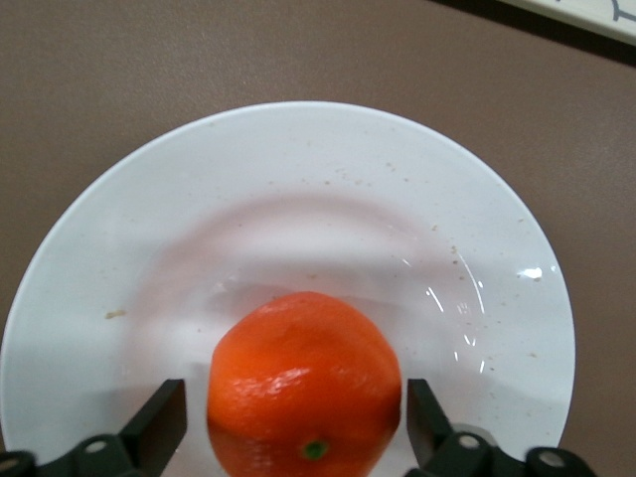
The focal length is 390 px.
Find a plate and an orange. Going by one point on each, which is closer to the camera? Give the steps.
Plate: at (298, 168), depth ≈ 14.5 cm
Orange: at (306, 383), depth ≈ 11.9 cm
Compare the depths: 11.9 < 14.5
Answer: orange
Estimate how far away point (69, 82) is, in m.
0.154
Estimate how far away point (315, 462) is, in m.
0.121
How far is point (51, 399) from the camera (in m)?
0.146
